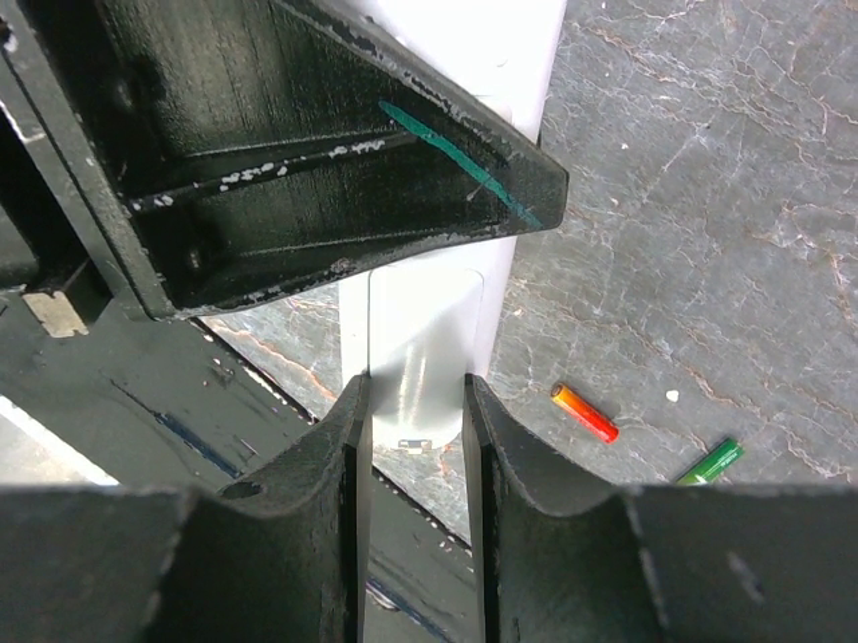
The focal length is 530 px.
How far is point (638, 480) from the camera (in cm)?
30.3
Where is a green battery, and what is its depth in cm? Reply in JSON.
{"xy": [725, 454], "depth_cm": 28.7}
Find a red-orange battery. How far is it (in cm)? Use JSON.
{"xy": [565, 395], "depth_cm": 28.0}
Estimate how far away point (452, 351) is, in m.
0.141
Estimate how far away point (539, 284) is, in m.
0.274
